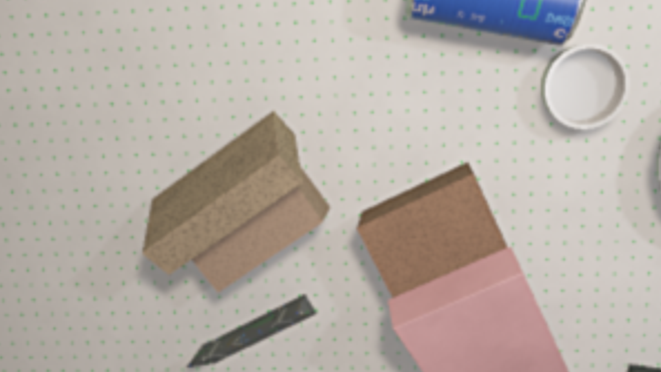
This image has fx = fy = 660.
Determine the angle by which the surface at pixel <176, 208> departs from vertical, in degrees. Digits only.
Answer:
24
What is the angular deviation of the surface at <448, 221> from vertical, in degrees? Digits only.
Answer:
90
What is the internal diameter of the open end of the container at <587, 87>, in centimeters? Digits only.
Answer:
6
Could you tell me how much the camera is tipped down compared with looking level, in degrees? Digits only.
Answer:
75
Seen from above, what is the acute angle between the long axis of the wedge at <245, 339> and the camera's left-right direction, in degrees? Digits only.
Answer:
29
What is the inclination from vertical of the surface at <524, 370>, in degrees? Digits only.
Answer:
68
